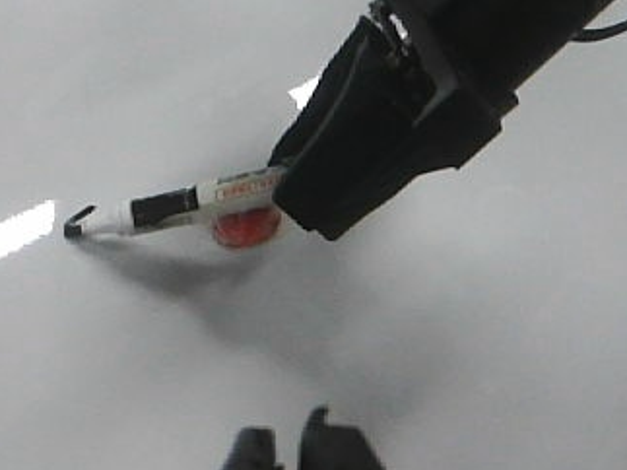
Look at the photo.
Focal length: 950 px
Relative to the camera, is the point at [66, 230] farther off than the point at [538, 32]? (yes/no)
yes
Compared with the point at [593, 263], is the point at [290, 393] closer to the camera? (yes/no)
yes
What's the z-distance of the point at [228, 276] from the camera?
~42.8 centimetres
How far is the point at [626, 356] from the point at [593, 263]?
~5.8 centimetres
